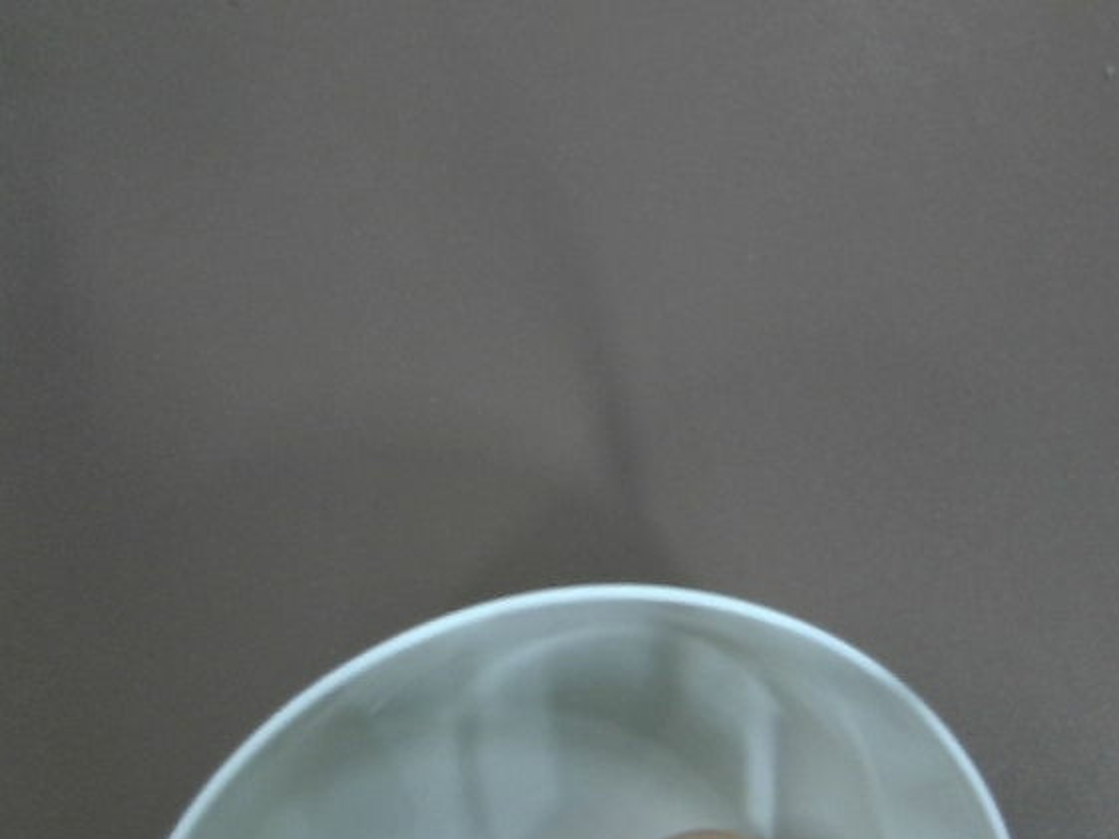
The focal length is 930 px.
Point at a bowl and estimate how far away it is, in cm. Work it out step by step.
Position in the image: (454, 792)
Edges: (220, 771), (974, 771)
Apparent span = 974 - 220 = 754 px
Real span ≈ 12.7 cm
Depth = focal length · real span / apparent span = 930 · 12.7 / 754 = 15.7 cm
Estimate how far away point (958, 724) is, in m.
0.174
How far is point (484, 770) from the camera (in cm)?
16.3
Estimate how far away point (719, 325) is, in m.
0.171
